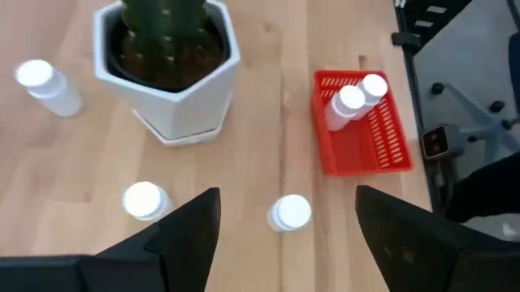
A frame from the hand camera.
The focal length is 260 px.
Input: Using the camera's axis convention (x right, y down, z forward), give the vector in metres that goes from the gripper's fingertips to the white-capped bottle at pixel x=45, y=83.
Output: (-0.251, -0.091, 0.180)
